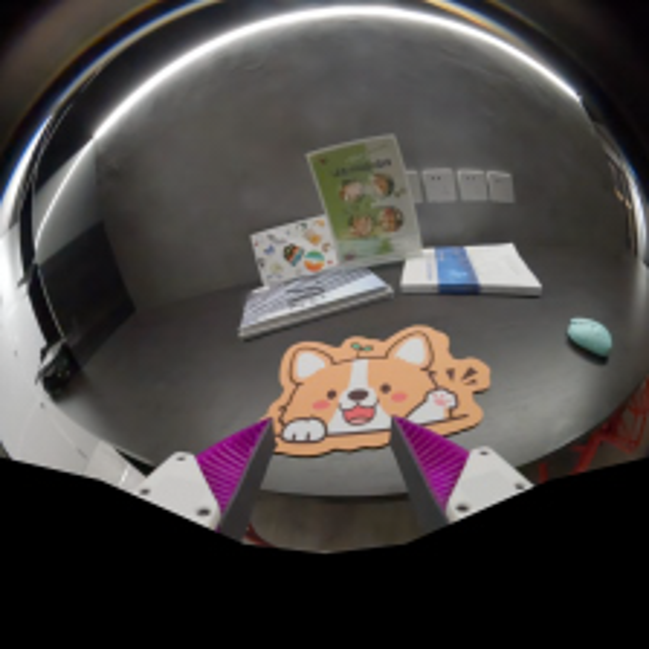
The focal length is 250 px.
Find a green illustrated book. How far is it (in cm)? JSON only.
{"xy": [360, 198], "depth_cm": 53.0}
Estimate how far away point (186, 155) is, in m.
0.548
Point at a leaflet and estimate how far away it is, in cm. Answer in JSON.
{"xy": [291, 247], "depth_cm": 64.4}
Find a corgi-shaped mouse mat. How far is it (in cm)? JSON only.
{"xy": [366, 378], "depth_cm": 30.2}
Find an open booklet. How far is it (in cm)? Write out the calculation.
Location: (308, 299)
Edges: (242, 316), (378, 276)
Size in the image = √((378 − 242)² + (316 − 276)²) = 142 px
Physical size ≈ 30.3 cm
Depth = focal length × physical size / size in the image = 250 × 30.3 / 142 = 53.3 cm
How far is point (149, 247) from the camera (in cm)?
71.7
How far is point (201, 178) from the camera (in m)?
0.589
